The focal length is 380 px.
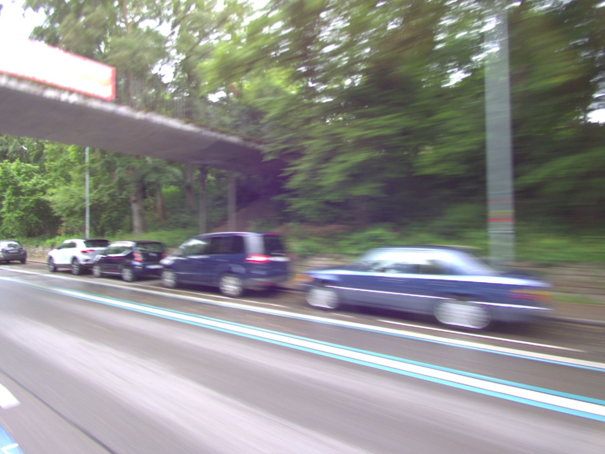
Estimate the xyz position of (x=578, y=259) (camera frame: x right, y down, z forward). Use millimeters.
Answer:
(6186, 710, 8917)

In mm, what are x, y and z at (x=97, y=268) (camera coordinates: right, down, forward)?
(-8107, 1579, 14452)

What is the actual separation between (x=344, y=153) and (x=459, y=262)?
21.8 ft

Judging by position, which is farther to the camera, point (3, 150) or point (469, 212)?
point (3, 150)

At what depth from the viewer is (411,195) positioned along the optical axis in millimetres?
15323

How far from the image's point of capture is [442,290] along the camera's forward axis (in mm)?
6727

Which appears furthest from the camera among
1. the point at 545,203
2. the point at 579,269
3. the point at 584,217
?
the point at 545,203

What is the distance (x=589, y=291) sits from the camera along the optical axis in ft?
28.6

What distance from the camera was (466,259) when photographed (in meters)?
6.66

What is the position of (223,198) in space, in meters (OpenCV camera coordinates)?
(-4.95, -1.72, 23.41)

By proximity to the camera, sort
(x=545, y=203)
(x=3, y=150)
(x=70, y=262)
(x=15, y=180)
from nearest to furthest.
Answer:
(x=545, y=203), (x=70, y=262), (x=15, y=180), (x=3, y=150)

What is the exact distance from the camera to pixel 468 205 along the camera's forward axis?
43.2 ft

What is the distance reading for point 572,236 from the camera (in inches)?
421

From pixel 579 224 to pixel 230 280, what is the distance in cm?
982

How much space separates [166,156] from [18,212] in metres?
19.9

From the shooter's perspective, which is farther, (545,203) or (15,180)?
(15,180)

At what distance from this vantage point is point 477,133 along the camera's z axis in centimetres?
1034

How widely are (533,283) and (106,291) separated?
10.8 metres

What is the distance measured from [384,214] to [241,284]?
293 inches

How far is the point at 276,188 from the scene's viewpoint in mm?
24983

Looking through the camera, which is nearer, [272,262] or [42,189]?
[272,262]

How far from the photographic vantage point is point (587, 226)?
10.9 meters

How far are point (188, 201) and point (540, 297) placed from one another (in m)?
27.2
